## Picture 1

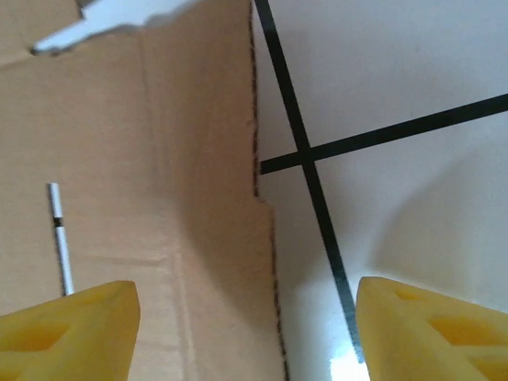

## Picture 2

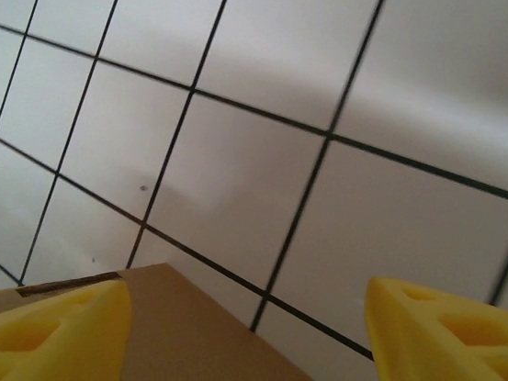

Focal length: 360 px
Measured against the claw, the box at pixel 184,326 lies left.
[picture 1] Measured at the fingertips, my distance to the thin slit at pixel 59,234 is 9.8 cm.
